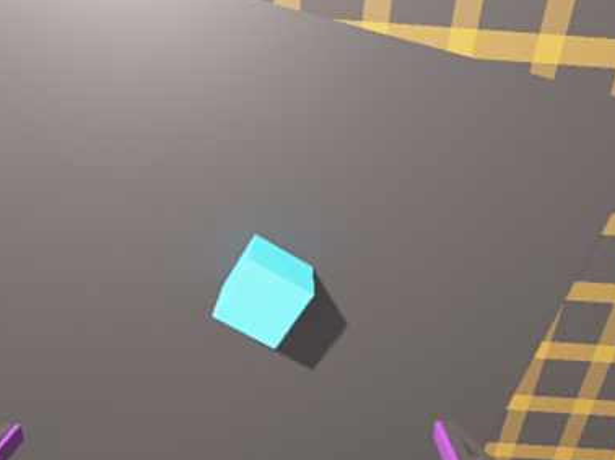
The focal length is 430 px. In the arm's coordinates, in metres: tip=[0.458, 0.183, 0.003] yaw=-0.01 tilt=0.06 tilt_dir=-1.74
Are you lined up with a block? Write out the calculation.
Block: pixel (266, 293)
Spot straight below the gripper: (256, 295)
Gap right in the image ≈ 0.004 m
Gap up in the image ≈ 0.000 m
Image right, in the arm's axes = (cos(yaw), sin(yaw)) = (cos(-0.01), sin(-0.01)) = (1.000, -0.010)
Image up, in the arm's axes = (-sin(yaw), cos(yaw)) = (0.010, 1.000)
Move = gap right · image right + gap up · image up = 0.004 · (1.000, -0.010) + 0.000 · (0.010, 1.000) = (0.004, 0.000) m
Goal = tip + move = (0.458, 0.183) + (0.004, 0.000) = (0.462, 0.183) m
Distance to move = √(0.004² + 0.000²) = 0.004 m
Lined up (within 0.02 m)? 0.004 < 0.02, so yes
